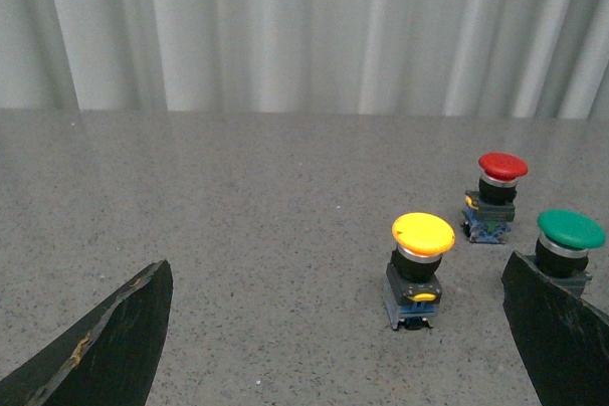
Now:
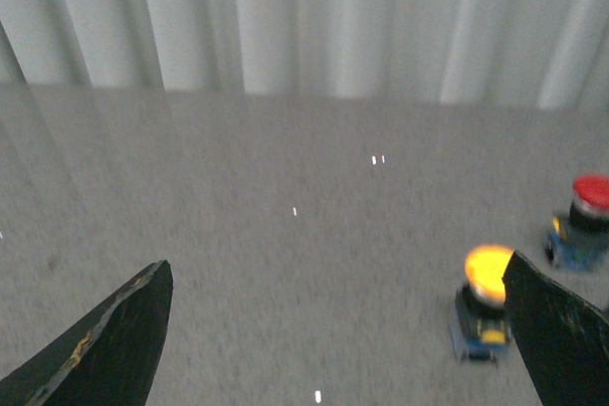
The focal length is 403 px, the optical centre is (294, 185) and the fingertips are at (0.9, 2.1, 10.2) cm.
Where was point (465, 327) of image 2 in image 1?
[398, 292]
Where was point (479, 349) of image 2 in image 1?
[413, 314]
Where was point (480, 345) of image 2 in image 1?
[413, 307]
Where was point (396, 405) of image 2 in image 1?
[339, 378]
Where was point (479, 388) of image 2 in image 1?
[416, 350]
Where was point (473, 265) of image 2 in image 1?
[400, 230]
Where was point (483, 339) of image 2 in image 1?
[415, 299]
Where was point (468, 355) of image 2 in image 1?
[403, 323]
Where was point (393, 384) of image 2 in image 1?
[334, 359]
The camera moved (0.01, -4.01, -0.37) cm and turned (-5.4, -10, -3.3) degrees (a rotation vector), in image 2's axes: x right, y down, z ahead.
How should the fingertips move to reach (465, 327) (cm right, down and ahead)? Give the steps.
In image 1: (398, 292)
Lens distortion: small
With the camera's turn undone = (398, 292) rotated by (5.4, 10, 3.3) degrees = (468, 265)
Disparity in y = 265 - 327 = -62 px
Pixels from centre = 265 - 185 = 80 px
Depth = (focal length × move down - pixels from centre × move ahead) / disparity = (403 × (-4.01) - 80 × (-0.37)) / (-62) = (-1616.03 - (-29.6)) / (-62) = -1586.43 / (-62) = 25.6 cm
Right of the camera ≈ 11.0 cm
Down from the camera ≈ 9.1 cm
Offset = (right, down, depth) - fingertips = (11.0, 9.1, 25.6) - (0.9, 2.1, 10.2) = (10.1, 7.0, 15.4) cm
Between the fingers? no
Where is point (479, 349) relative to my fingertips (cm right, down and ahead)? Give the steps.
In image 1: (413, 314)
Lens distortion: small
With the camera's turn undone = (413, 314) rotated by (5.4, 10, 3.3) degrees = (483, 289)
Disparity in y = 289 - 349 = -60 px
Pixels from centre = 289 - 185 = 104 px
Depth = (focal length × move down - pixels from centre × move ahead) / disparity = (403 × (-4.01) - 104 × (-0.37)) / (-60) = (-1616.03 - (-38.48)) / (-60) = -1577.55 / (-60) = 26.3 cm
Right of the camera ≈ 12.3 cm
Down from the camera ≈ 10.8 cm
Offset = (right, down, depth) - fingertips = (12.3, 10.8, 26.3) - (0.9, 2.1, 10.2) = (11.4, 8.7, 16.1) cm
Between the fingers? no
